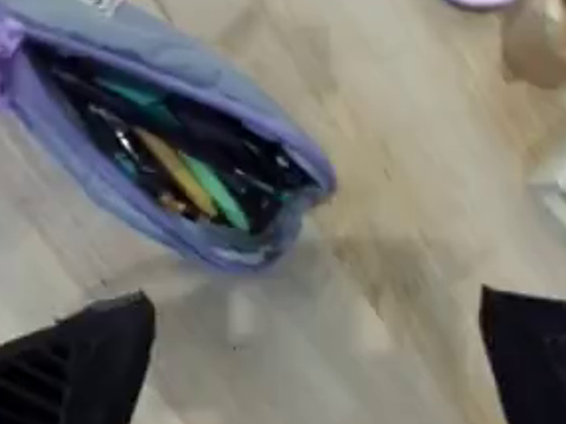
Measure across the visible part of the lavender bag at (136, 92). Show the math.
Actual span ≈ 8.9 cm
Edge pixels: (71, 174), (183, 35)
Span in pixels = √((183 - 71)² + (174 - 35)²) = 179 px
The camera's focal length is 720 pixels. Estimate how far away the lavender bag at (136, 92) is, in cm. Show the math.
Distance from the camera = focal length × actual span / span in pixels = 720 × 8.9 / 179 = 35.8 cm
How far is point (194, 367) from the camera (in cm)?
44.6
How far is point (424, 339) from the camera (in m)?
0.471
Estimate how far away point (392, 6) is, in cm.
45.2
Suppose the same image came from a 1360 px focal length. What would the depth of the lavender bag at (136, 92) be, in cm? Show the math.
Distance from the camera = focal length × actual span / span in pixels = 1360 × 8.9 / 179 = 67.6 cm
